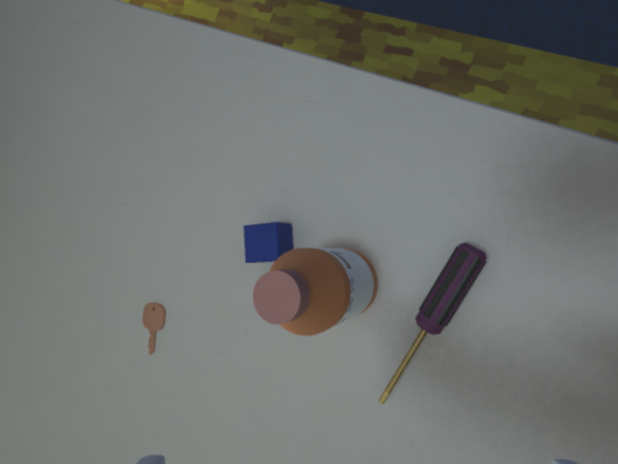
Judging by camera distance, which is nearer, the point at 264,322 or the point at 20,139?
the point at 264,322

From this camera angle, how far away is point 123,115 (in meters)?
0.451

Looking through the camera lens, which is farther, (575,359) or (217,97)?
(217,97)

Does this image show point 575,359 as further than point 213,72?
No

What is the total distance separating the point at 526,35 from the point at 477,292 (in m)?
0.777

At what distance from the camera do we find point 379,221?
33.1 centimetres

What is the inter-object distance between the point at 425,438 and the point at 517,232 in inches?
6.61

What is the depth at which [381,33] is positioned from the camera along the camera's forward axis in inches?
40.15

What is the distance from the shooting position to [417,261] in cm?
31.8

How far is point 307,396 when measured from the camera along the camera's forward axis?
0.349 metres

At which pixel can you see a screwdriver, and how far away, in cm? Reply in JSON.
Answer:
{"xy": [442, 301], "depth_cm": 28.9}

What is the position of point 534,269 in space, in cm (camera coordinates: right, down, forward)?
(15.8, 2.6, 28.6)

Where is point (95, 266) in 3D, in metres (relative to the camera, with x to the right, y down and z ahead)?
(-0.239, 0.038, 0.457)

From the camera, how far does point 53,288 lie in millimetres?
482

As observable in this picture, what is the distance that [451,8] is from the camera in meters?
0.861

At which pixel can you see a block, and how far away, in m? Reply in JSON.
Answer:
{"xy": [266, 241], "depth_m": 0.338}

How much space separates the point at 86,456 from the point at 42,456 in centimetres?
7.5

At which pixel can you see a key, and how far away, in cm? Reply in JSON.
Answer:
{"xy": [154, 322], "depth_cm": 41.6}

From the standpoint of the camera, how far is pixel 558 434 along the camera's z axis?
0.276m

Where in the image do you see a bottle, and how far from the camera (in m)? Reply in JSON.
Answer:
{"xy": [315, 289], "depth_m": 0.239}

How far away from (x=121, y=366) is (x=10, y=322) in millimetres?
193
